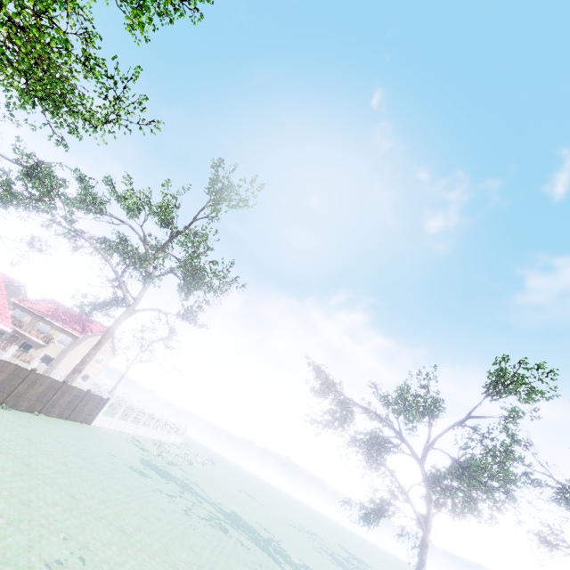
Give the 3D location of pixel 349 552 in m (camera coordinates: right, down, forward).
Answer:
(8.47, 35.13, 37.41)

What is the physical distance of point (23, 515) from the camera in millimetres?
8844

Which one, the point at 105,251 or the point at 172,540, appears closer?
the point at 172,540

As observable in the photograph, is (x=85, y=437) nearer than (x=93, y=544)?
No

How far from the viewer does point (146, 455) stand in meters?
27.1

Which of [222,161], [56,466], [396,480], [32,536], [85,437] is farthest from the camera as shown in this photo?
[222,161]

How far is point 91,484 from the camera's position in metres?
13.8

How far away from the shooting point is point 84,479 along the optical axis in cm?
1382

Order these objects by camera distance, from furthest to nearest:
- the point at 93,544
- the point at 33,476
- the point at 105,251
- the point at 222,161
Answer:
the point at 105,251 → the point at 222,161 → the point at 33,476 → the point at 93,544

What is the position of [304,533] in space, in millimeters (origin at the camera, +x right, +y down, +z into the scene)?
(2242, 29047, 33375)

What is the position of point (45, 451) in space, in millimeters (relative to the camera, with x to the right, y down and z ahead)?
(-12193, 8514, 14531)

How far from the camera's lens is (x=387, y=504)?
1628 cm

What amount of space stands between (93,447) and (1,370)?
7731 millimetres

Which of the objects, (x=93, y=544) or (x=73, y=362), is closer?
(x=93, y=544)

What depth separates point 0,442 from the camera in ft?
42.1

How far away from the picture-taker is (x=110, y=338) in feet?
154

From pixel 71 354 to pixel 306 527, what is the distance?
4037cm

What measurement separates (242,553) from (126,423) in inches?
860

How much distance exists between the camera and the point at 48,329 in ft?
135

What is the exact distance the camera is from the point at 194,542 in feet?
44.8

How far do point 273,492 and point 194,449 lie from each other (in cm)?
1969

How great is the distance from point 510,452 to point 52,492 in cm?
1984

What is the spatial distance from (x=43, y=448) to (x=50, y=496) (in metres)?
5.55
